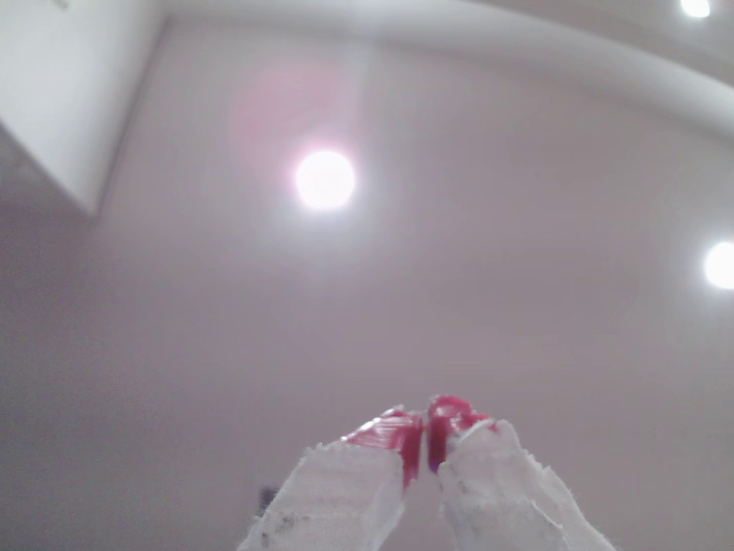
Find the pale ceiling and give the pixel.
Answer: <387, 328>
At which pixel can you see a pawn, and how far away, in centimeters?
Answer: I don't see the pawn anywhere in the frame.
